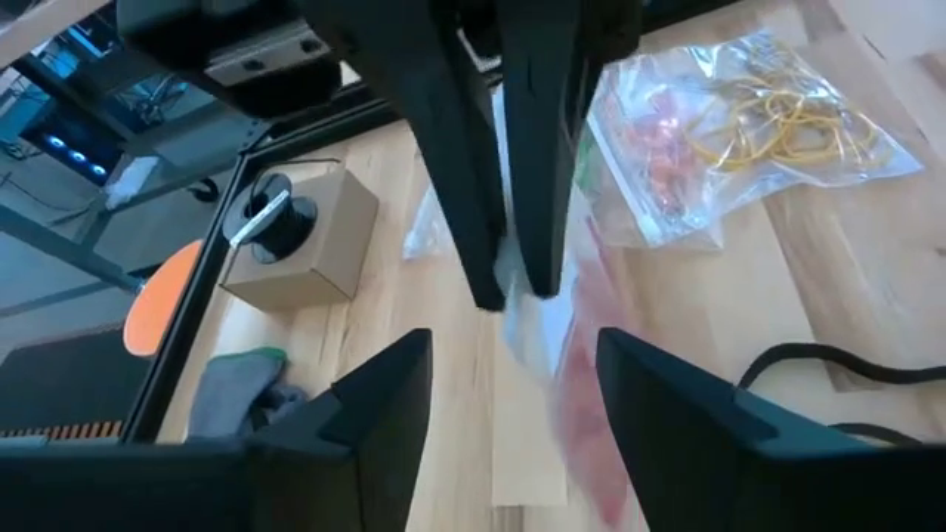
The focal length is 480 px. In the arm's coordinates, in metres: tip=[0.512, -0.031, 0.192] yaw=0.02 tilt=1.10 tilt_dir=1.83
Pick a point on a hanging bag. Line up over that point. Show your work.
Hanging bag: pixel (584, 370)
Where the gripper would land: (649, 519)
Gap right in the image: about -0.018 m
Gap up in the image: about 0.081 m
Image right, in the arm's axes = (cos(yaw), sin(yaw)) = (cos(0.02), sin(0.02)) = (1.000, 0.020)
Image up, in the arm's axes = (-sin(yaw), cos(yaw)) = (-0.020, 1.000)
Move = gap right * image right + gap up * image up = -0.018 * (1.000, 0.020) + 0.081 * (-0.020, 1.000) = (-0.020, 0.081) m
Target = tip + move = (0.512, -0.031) + (-0.020, 0.081) = (0.492, 0.050) m
Length of the move = sqrt((-0.020)^2 + 0.081^2) = 0.083 m
Lined up before the move (within 0.02 m)? 0.083 >= 0.02, so no
